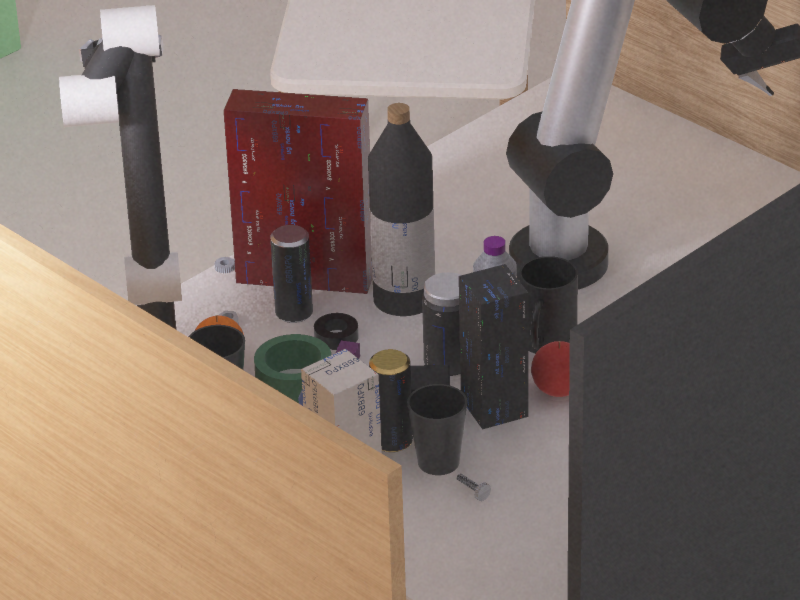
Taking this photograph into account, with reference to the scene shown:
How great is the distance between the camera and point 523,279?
3.808 meters

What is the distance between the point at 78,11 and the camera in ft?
19.624

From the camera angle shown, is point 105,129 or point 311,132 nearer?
point 311,132

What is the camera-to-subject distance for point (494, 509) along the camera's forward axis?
3585 millimetres

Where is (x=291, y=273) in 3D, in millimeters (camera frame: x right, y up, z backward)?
(-149, 36, -3876)

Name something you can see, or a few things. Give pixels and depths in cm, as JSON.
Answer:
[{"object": "jar", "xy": [441, 321], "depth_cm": 376.1}, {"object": "can", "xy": [393, 398], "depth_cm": 363.0}]

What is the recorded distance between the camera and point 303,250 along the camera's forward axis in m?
3.864

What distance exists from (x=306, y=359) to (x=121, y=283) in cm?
137.8

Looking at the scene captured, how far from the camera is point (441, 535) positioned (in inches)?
139.59

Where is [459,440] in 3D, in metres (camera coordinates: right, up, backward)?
(0.076, -0.180, -3.623)

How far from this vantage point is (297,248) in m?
3.855

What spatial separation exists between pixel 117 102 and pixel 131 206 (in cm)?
13.8

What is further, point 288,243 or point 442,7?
point 442,7

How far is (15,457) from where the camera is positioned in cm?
337.2

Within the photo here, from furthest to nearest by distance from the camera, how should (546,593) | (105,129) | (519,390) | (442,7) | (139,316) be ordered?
(105,129) > (442,7) > (519,390) > (546,593) > (139,316)

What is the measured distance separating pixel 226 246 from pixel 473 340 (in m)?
1.634

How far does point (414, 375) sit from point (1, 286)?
27.92 inches

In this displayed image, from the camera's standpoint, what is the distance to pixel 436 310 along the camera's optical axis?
375.4 centimetres
